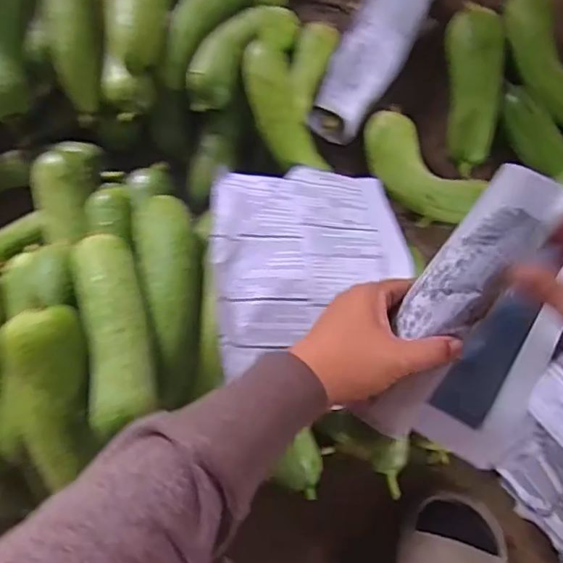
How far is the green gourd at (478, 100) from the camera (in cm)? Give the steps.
Endpoints: (468, 2), (468, 176)
True size ≈ 19.4 cm
Size in the image = 176 − 2 = 174 px
Focal length ≈ 550 px
Depth = focal length × true size ÷ size in the image = 550 × 19.4 ÷ 174 = 61.3 cm
